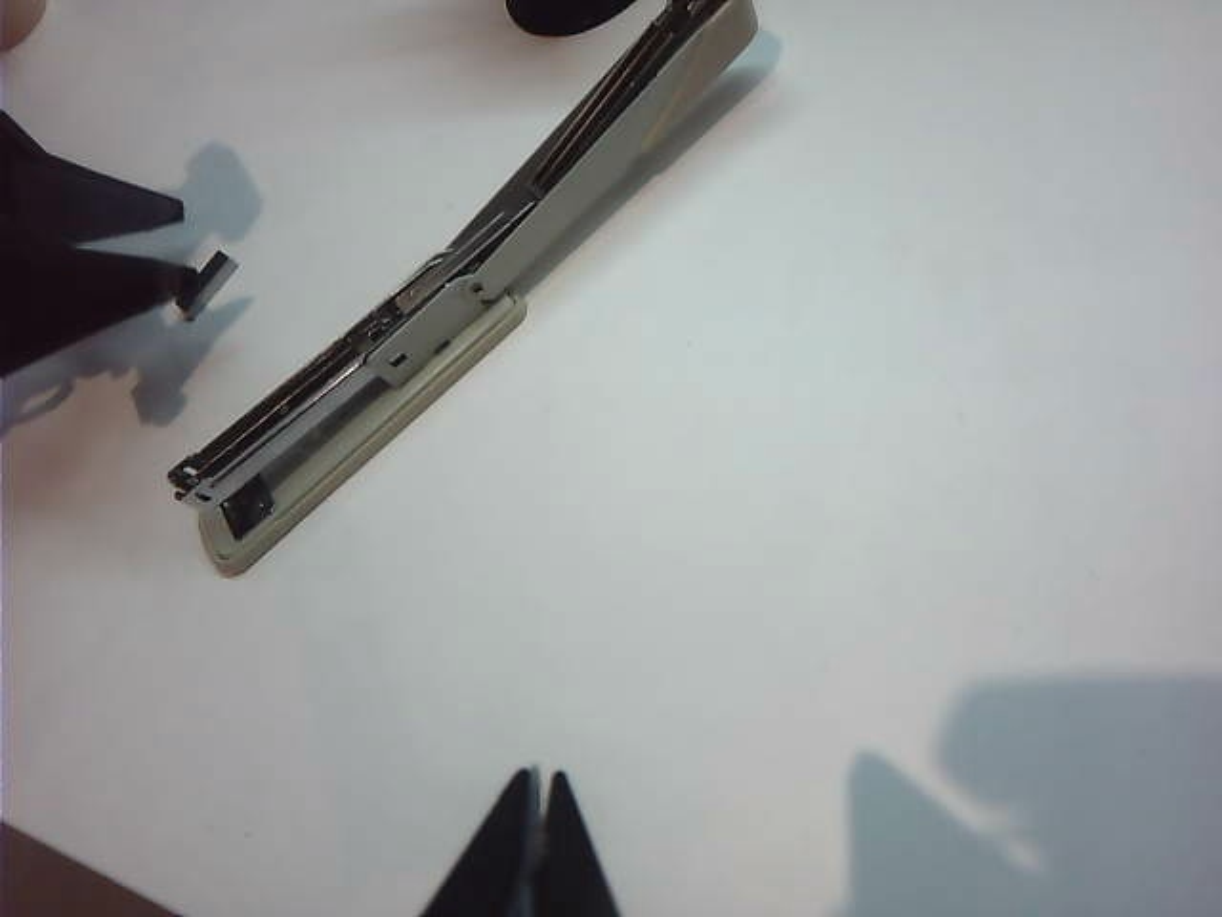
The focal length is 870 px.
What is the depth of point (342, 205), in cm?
41.1
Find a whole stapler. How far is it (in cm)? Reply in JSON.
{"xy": [270, 469], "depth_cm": 34.6}
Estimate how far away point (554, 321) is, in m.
0.33
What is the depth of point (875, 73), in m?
0.32
